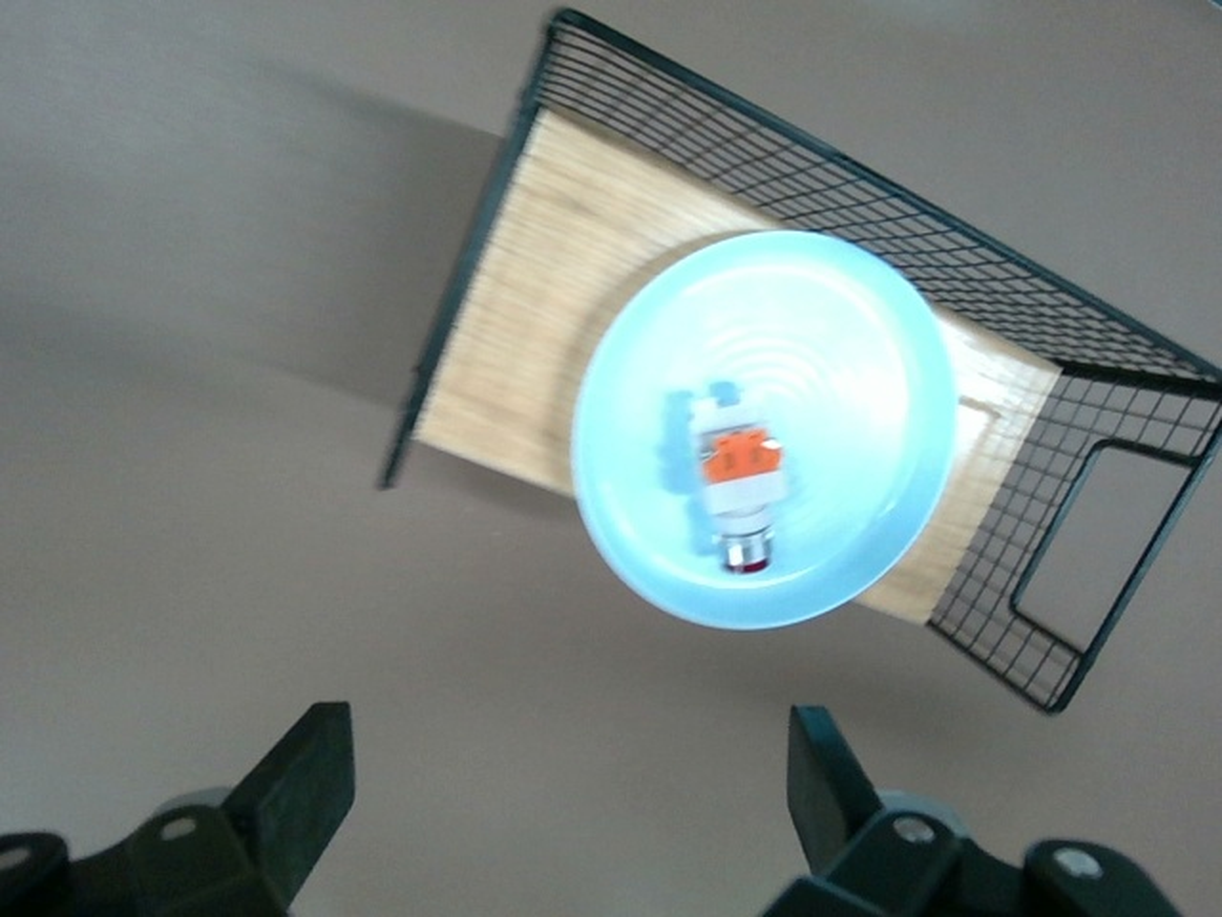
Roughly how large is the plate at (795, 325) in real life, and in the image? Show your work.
True size ≈ 18.5 cm
Edge pixels: (763, 232), (763, 627)
Size in the image = 627 - 232 = 395 px
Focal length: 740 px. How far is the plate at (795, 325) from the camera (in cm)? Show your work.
Distance from the camera = focal length * true size / size in the image = 740 * 18.5 / 395 = 34.7 cm
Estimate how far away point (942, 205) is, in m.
0.505
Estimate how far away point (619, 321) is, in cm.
31.2
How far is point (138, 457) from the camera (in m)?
0.454
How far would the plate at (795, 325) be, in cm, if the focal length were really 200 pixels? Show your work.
Distance from the camera = focal length * true size / size in the image = 200 * 18.5 / 395 = 9.4 cm
